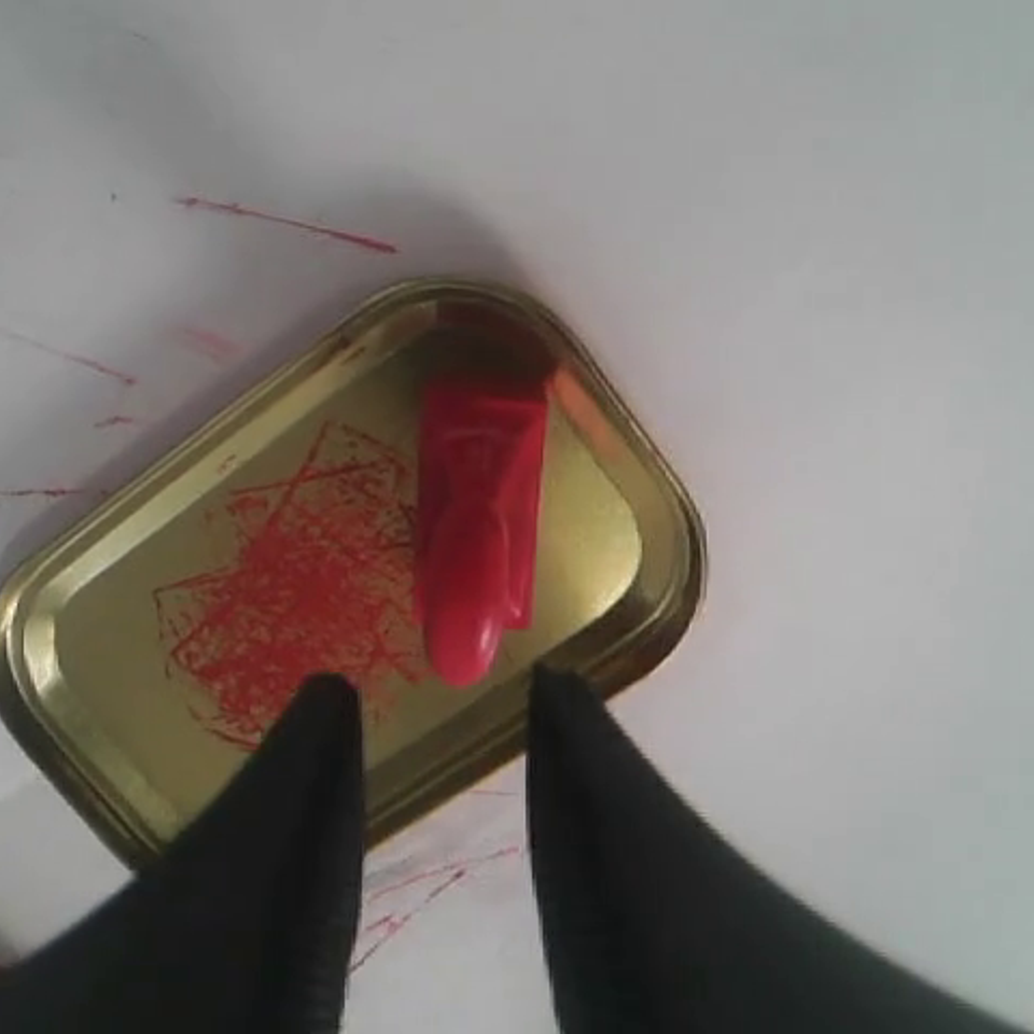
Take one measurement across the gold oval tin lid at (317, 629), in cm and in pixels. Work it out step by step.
Actual size ≈ 13.8 cm
Endpoints: (81, 807), (622, 401)
Size in the image = √((622 - 81)² + (807 - 401)²) = 676 px
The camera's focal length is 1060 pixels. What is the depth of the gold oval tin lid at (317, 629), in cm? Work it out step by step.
Depth = focal length · actual size / size in the image = 1060 · 13.8 / 676 = 21.6 cm
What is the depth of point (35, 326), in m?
0.197
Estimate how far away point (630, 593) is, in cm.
19.8
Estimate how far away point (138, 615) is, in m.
0.212
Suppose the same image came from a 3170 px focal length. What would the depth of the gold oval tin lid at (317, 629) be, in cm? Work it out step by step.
Depth = focal length · actual size / size in the image = 3170 · 13.8 / 676 = 64.7 cm
